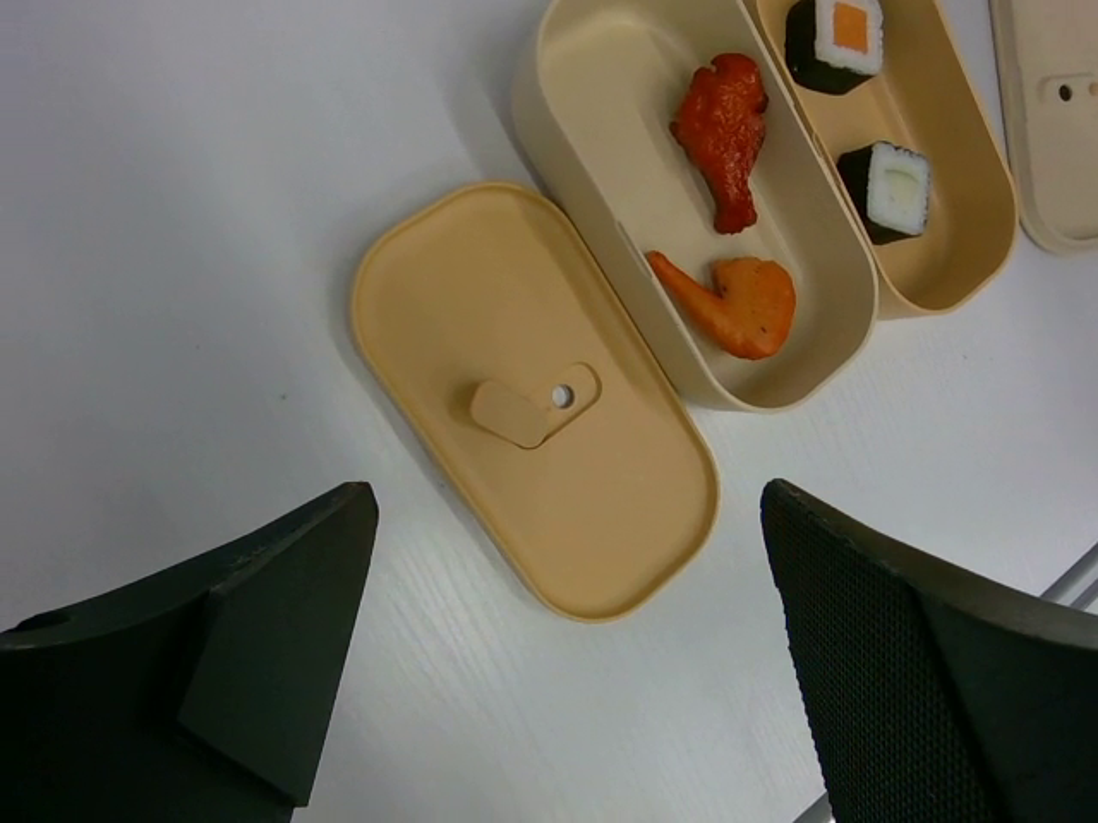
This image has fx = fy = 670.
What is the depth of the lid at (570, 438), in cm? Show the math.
Physical span ≈ 18.7 cm
Opposite edges: (416, 216), (667, 578)
Apparent span = √((667 - 416)² + (578 - 216)²) = 441 px
Depth = focal length · physical span / apparent span = 670 · 18.7 / 441 = 28.4 cm
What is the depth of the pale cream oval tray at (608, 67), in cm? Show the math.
Physical span ≈ 10.6 cm
Opposite edges: (591, 246), (807, 134)
Apparent span = √((807 - 591)² + (246 - 134)²) = 243 px
Depth = focal length · physical span / apparent span = 670 · 10.6 / 243 = 29.2 cm
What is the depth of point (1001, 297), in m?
0.386
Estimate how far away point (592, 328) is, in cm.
28.7
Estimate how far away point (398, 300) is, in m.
0.258
